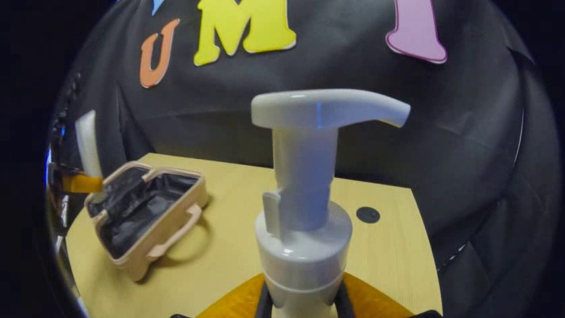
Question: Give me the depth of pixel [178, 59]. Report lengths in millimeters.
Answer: 637

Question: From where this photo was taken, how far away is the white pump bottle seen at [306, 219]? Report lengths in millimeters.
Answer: 81

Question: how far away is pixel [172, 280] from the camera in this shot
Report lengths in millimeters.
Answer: 281

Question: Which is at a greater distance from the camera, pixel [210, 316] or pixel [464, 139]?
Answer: pixel [464, 139]

